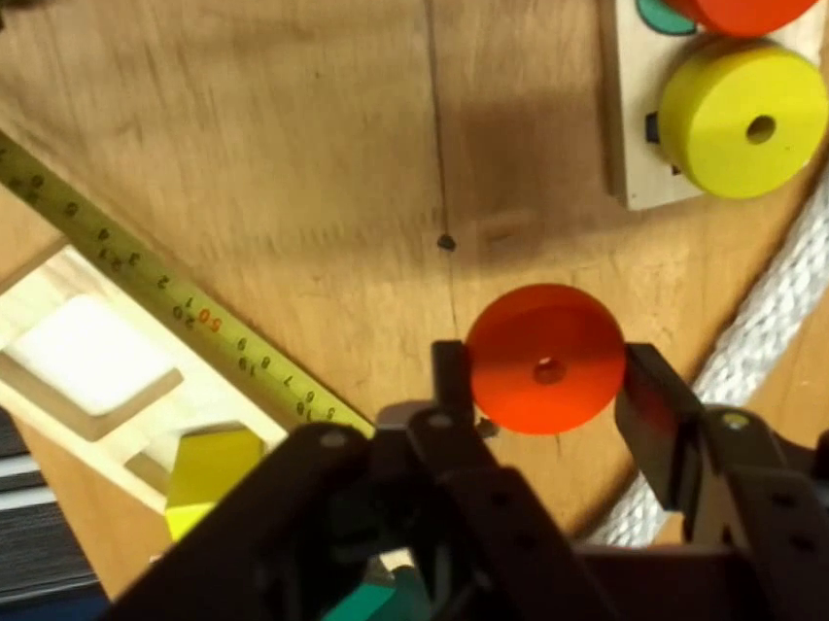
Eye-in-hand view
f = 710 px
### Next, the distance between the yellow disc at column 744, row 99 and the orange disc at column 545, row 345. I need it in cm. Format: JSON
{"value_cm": 7.4}

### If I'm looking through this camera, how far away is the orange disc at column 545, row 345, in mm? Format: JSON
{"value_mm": 166}

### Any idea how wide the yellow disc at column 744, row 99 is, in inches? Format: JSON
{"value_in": 1.6}

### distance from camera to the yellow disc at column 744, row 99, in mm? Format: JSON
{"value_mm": 166}

